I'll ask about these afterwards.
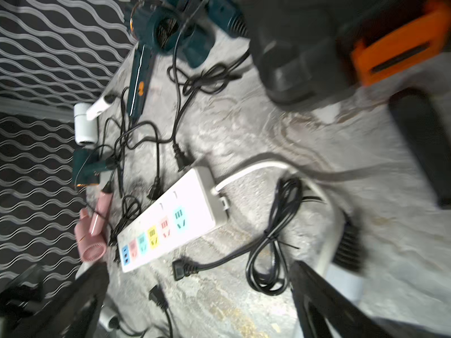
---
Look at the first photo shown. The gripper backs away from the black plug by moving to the right.
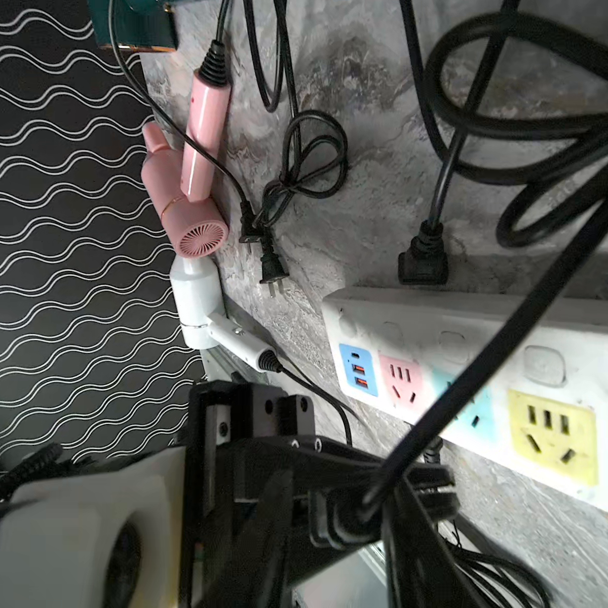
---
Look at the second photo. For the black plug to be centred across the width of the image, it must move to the left.
